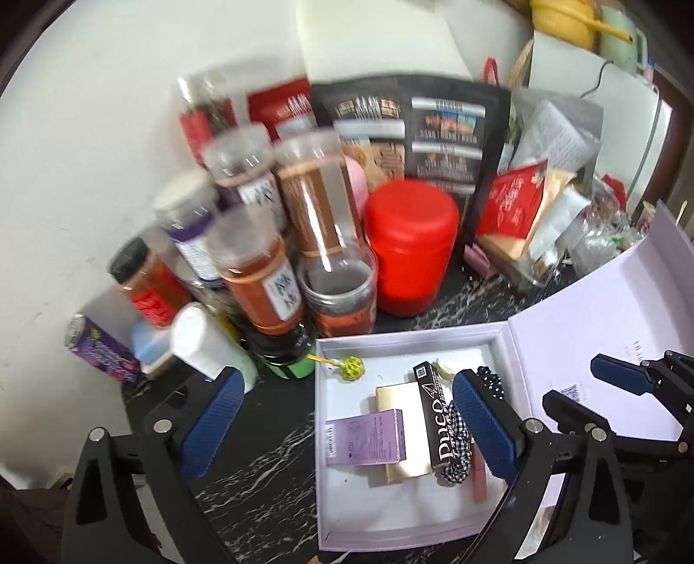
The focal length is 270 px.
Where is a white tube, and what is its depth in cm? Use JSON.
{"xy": [208, 347], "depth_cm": 21.9}
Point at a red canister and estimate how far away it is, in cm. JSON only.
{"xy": [410, 247], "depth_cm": 24.7}
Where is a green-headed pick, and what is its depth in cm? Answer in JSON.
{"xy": [349, 367], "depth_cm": 28.6}
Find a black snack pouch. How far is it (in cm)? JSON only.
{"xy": [434, 130], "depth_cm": 25.4}
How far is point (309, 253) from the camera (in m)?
0.23
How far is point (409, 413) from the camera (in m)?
0.24
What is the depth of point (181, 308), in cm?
29.5
